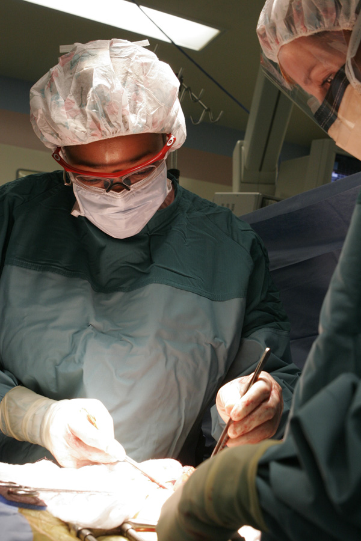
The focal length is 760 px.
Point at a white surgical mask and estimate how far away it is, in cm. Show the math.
Position in the image: (122, 204)
Edges: (73, 215), (170, 190)
Span in the image = √((170 − 73)² + (215 − 190)²) = 100 px
True span ≈ 15.1 cm
Distance = focal length × true span ÷ span in the image = 760 × 15.1 ÷ 100 = 114.8 cm
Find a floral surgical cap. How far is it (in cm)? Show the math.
Position in the image: (106, 95)
Edges: (30, 101), (178, 88)
Span in the image = √((178 − 30)² + (101 − 88)²) = 149 px
True span ≈ 21.2 cm
Distance = focal length × true span ÷ span in the image = 760 × 21.2 ÷ 149 = 108.1 cm
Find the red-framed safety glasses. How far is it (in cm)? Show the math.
Position in the image: (117, 173)
Edges: (65, 169), (165, 155)
Span in the image = √((165 − 65)² + (169 − 155)²) = 101 px
True span ≈ 14.9 cm
Distance = focal length × true span ÷ span in the image = 760 × 14.9 ÷ 101 = 112.1 cm
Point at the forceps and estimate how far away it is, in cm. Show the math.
Position in the image: (230, 422)
Edges: (213, 455), (268, 347)
Span in the image = √((268 − 213)² + (455 − 347)²) = 121 px
True span ≈ 15.0 cm
Distance = focal length × true span ÷ span in the image = 760 × 15.0 ÷ 121 = 94.2 cm
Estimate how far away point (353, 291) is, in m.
0.672
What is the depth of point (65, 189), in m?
1.197
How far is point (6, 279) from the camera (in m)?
1.105
